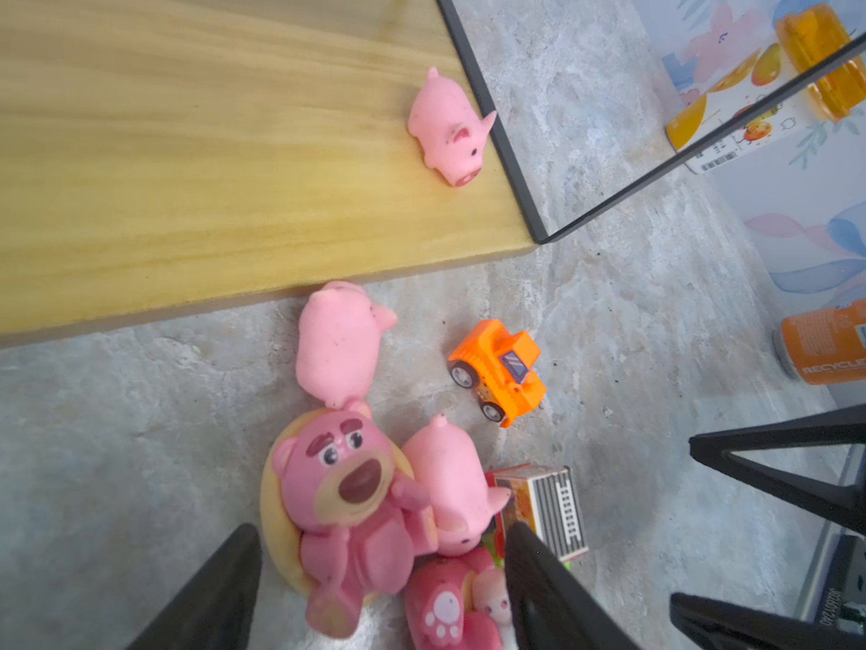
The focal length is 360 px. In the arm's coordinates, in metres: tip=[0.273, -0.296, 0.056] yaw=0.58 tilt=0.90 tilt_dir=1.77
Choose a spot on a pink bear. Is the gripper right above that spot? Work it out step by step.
Pink bear: at (338, 483)
Going straight down, the gripper lands at: (357, 535)
Gap right in the picture ≈ -0.008 m
Gap up in the picture ≈ 0.013 m
Picture right, in the arm's axes = (cos(yaw), sin(yaw)) = (cos(0.58), sin(0.58)) = (0.836, 0.548)
Picture up, in the arm's axes = (-sin(yaw), cos(yaw)) = (-0.548, 0.836)
Move = gap right × picture right + gap up × picture up = -0.008 × (0.836, 0.548) + 0.013 × (-0.548, 0.836) = (-0.014, 0.006) m
Target = tip + move = (0.273, -0.296) + (-0.014, 0.006) = (0.259, -0.290) m
Distance to move = √((-0.014)² + 0.006²) = 0.015 m
Lined up (within 0.02 m)? 0.015 < 0.02, so yes
